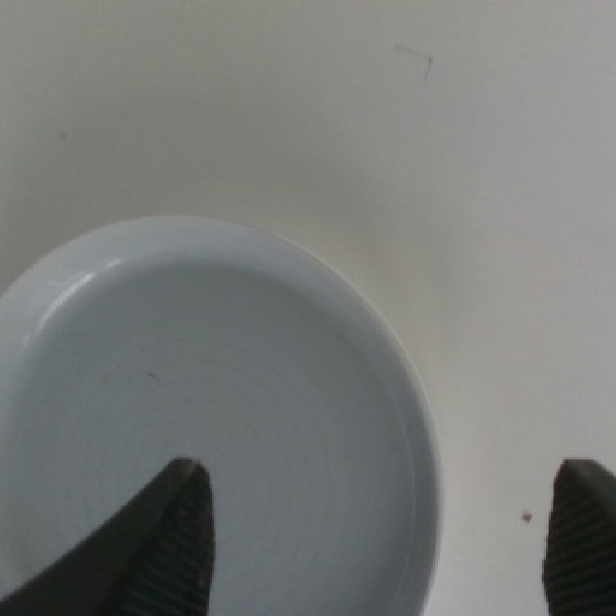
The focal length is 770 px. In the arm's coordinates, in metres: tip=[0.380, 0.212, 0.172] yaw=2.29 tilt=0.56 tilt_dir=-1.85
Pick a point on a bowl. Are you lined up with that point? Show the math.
Bowl: at (195, 426)
Where the gripper would land: (502, 446)
Offset right in the image ≈ -0.103 m
Offset up in the image ≈ 0.005 m
Image right, in the arm's axes = (cos(yaw), sin(yaw)) = (cos(2.29), sin(2.29)) = (-0.659, 0.752)
Image up, in the arm's axes = (-sin(yaw), cos(yaw)) = (-0.752, -0.659)
Move = offset right * image right + offset up * image up = -0.103 * (-0.659, 0.752) + 0.005 * (-0.752, -0.659) = (0.064, -0.081) m
New position = tip + move = (0.380, 0.212) + (0.064, -0.081) = (0.444, 0.131) m
Distance to move = sqrt(0.064^2 + (-0.081)^2) = 0.103 m
Lined up (within 0.02 m)? 0.103 >= 0.02, so no
